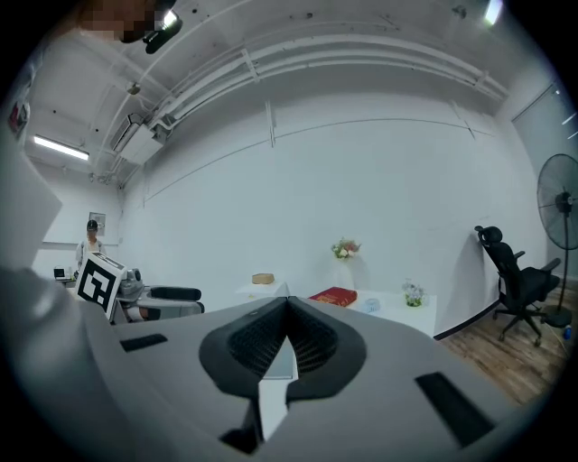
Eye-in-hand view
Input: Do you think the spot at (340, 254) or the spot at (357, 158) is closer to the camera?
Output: The spot at (340, 254).
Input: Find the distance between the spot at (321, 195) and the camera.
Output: 107.8 centimeters.
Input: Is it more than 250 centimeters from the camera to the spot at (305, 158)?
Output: Nope.
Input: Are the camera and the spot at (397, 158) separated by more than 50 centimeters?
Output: Yep.
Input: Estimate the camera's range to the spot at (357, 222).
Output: 98.7 centimeters.
